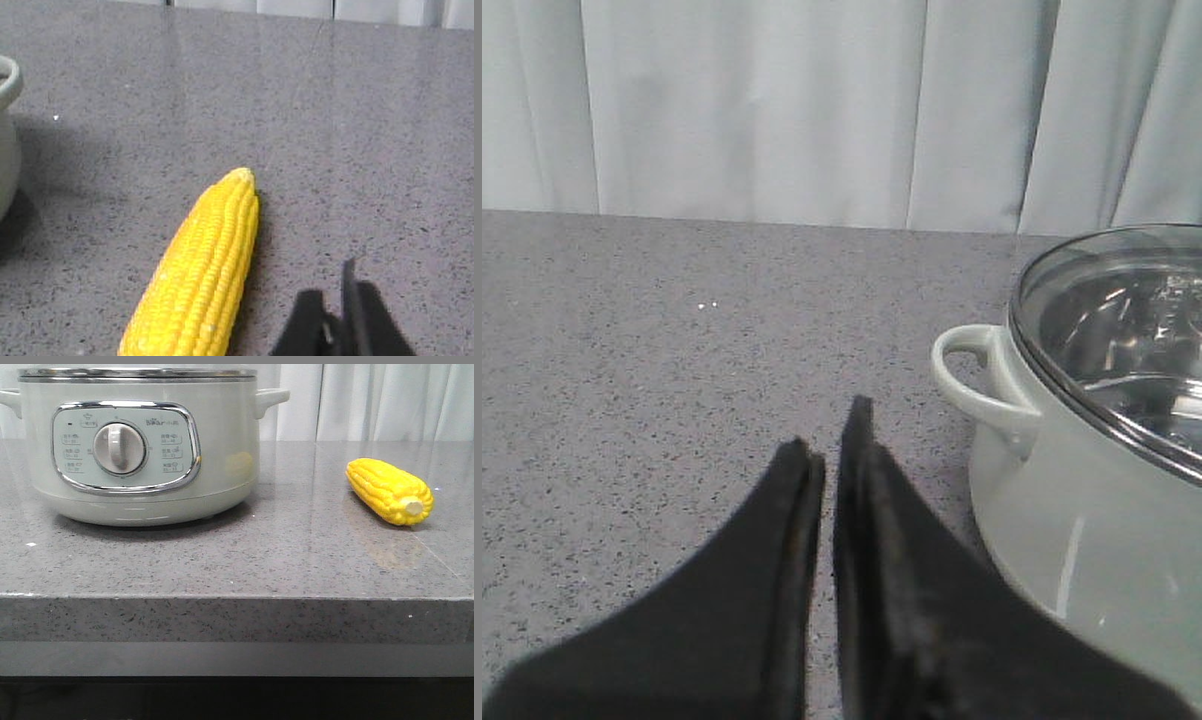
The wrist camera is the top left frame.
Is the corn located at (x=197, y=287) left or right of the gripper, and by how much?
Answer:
2.8 inches left
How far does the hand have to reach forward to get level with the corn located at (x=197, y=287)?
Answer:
7.8 inches
